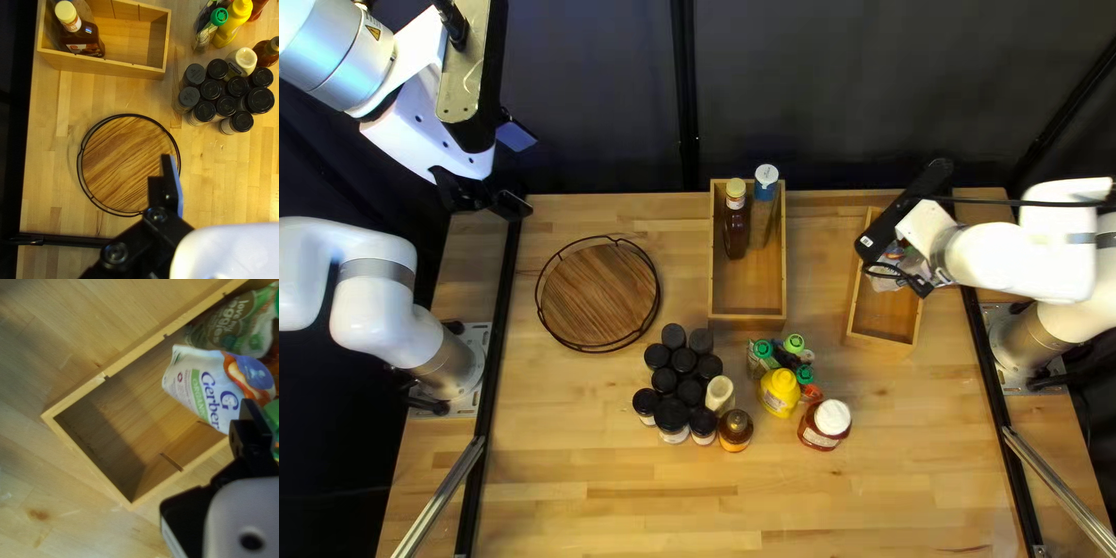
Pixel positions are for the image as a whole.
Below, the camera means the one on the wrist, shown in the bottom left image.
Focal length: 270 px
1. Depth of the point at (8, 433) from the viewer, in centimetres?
around 28.9 centimetres
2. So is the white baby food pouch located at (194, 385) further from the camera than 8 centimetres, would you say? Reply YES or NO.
YES
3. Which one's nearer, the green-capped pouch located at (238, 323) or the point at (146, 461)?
the green-capped pouch located at (238, 323)
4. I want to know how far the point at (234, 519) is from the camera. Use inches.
around 3.0 inches
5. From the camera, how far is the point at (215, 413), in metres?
around 0.193 metres
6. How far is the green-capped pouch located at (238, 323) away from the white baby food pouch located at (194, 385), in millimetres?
around 81 millimetres
